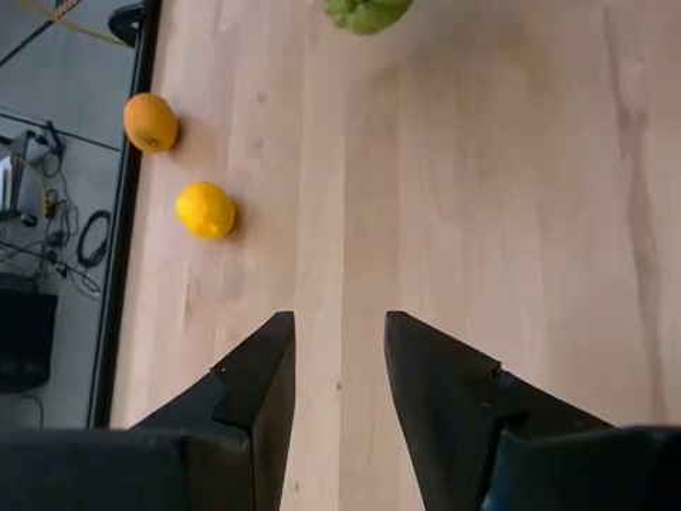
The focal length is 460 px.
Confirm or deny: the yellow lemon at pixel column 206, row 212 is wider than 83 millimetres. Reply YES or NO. NO.
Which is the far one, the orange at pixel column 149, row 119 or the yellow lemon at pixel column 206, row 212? Given the orange at pixel column 149, row 119 and the yellow lemon at pixel column 206, row 212, the farther one from the lens is the orange.
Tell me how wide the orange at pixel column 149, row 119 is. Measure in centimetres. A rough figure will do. To fit around the orange at pixel column 149, row 119, the fingers should spread 6 centimetres.
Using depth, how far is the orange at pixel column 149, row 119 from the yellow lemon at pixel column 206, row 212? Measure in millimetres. The direct distance between the orange at pixel column 149, row 119 and the yellow lemon at pixel column 206, row 212 works out to 162 millimetres.
